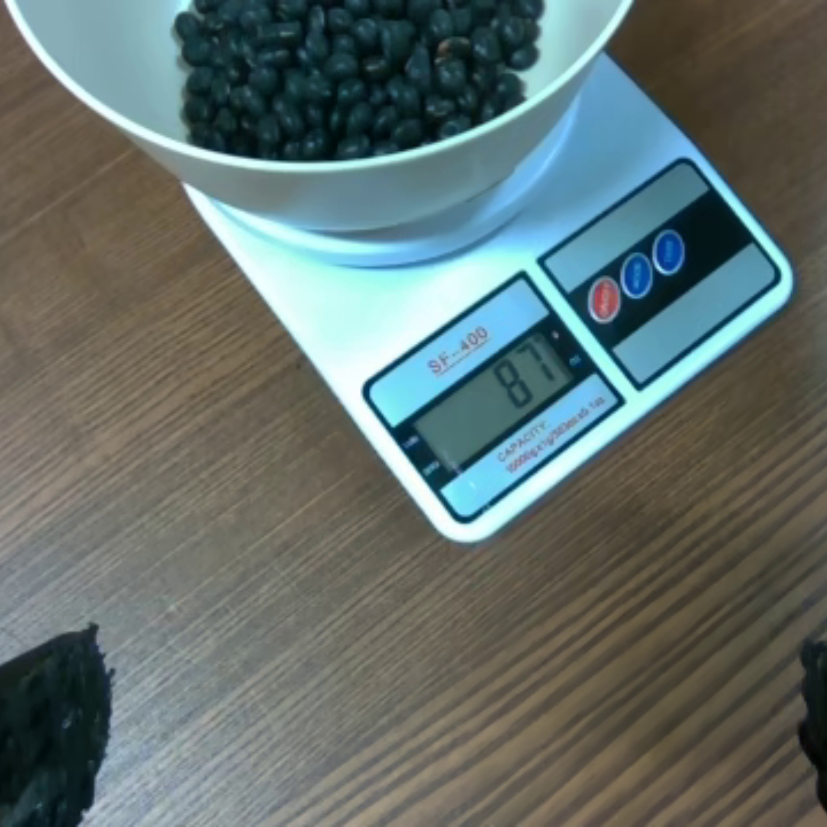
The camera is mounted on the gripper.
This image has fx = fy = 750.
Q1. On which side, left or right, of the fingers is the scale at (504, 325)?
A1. right

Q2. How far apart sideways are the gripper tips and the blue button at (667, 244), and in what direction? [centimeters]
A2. Just about 6.6 cm to the right.

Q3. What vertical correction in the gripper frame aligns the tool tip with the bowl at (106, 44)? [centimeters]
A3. Shift 7.4 cm up.

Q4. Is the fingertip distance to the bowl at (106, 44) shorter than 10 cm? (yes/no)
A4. no

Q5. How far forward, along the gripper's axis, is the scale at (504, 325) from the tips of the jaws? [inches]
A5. Estimated 6.4 in.

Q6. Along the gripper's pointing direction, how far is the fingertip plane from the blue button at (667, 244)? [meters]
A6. Approximately 0.183 m.

